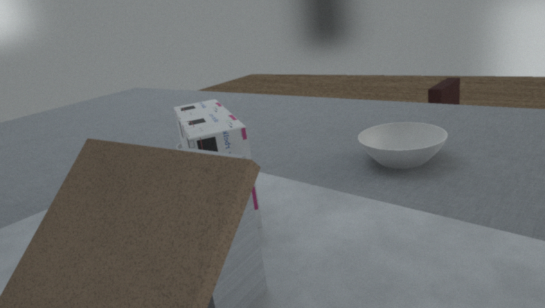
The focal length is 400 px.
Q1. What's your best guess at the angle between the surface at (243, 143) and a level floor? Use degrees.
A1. 90

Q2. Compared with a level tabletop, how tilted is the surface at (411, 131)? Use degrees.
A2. 57

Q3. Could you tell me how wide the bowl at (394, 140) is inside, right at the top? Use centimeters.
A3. 8.5

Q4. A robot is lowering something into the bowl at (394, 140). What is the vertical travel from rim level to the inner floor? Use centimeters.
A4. 2.4

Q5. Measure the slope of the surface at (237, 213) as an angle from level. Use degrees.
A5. 90

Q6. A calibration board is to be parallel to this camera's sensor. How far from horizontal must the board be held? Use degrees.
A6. 70

